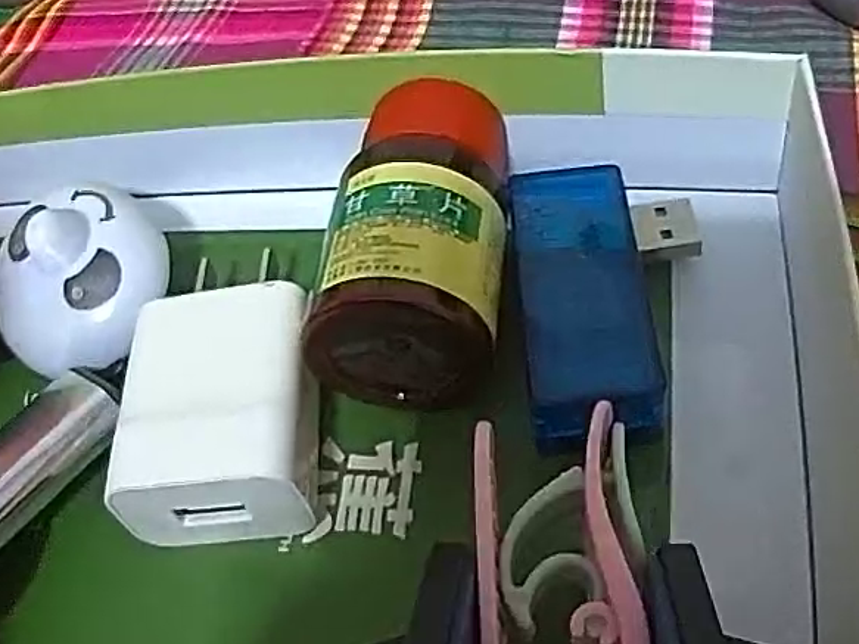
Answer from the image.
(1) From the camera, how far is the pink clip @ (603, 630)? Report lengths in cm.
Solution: 11.4 cm.
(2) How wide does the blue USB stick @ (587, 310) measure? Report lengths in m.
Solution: 0.021 m.
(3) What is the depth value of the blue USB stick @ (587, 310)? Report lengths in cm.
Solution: 14.6 cm.
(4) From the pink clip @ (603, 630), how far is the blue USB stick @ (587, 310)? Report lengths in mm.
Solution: 53 mm.
